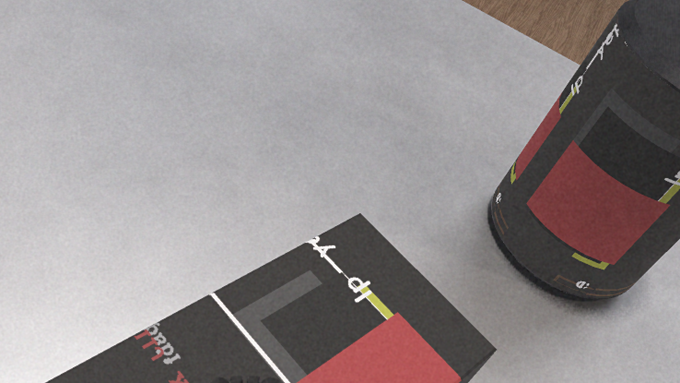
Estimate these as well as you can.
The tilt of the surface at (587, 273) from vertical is 0 degrees.
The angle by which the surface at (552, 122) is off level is 90 degrees.
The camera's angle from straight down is 48 degrees.
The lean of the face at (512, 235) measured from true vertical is 0 degrees.
